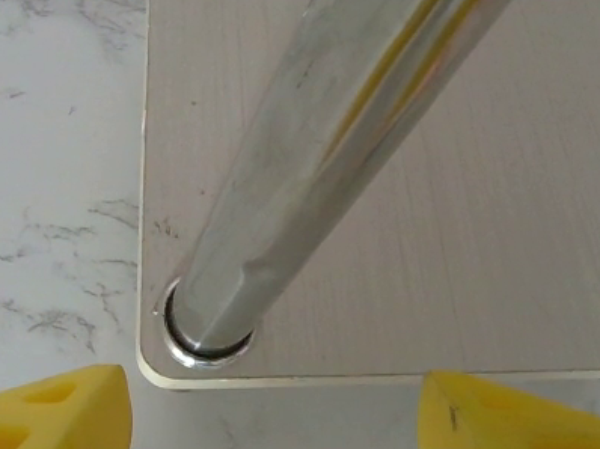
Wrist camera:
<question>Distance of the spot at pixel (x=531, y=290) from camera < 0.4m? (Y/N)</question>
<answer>Y</answer>
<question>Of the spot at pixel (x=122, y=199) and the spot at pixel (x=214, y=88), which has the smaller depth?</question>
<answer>the spot at pixel (x=214, y=88)</answer>
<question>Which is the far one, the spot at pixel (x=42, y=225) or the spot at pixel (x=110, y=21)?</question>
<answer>the spot at pixel (x=110, y=21)</answer>
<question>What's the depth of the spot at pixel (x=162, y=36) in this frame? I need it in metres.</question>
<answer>0.218m</answer>
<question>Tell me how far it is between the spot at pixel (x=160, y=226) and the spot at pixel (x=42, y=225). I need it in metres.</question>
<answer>0.080m</answer>
